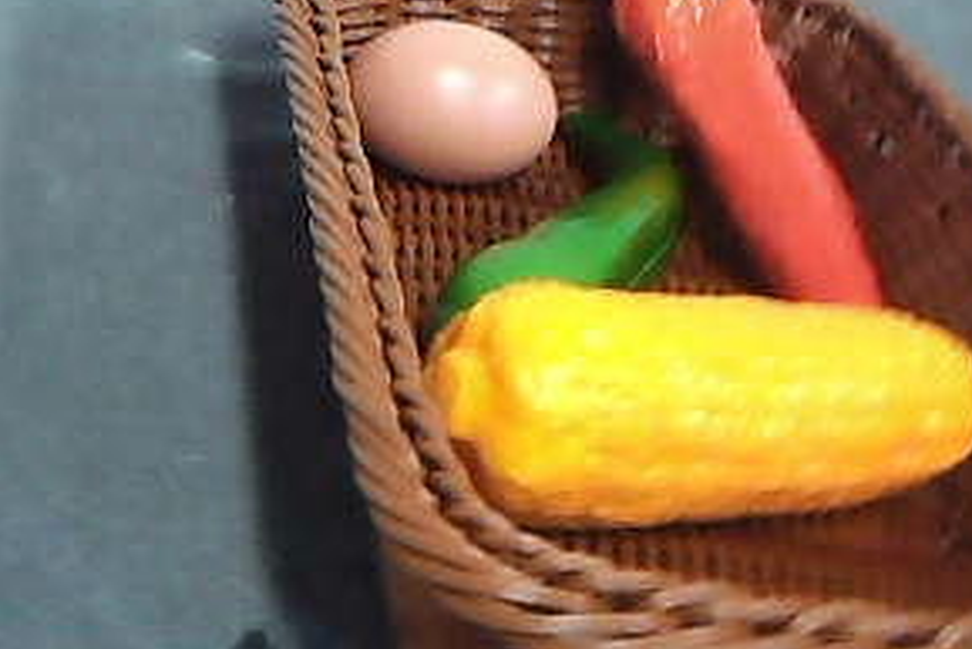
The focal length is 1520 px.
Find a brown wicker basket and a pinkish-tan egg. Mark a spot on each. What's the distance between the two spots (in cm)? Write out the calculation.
Brown wicker basket: pixel (348, 287), depth ~ 27.6 cm
Pinkish-tan egg: pixel (455, 105), depth ~ 41.0 cm
Difference in the image plane ~ 6.1 cm
Depth difference = 41.0 - 27.6 = 13.4 cm
Total distance = sqrt(difference in the image plane**2 + depth difference**2) = sqrt(6.1**2 + 13.4**2) = 14.7 cm
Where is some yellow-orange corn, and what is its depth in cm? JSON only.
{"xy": [707, 405], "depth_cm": 29.3}
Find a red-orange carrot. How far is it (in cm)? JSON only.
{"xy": [741, 119], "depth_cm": 41.9}
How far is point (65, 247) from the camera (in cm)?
38.3
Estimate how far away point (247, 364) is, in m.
0.36
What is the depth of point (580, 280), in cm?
34.3
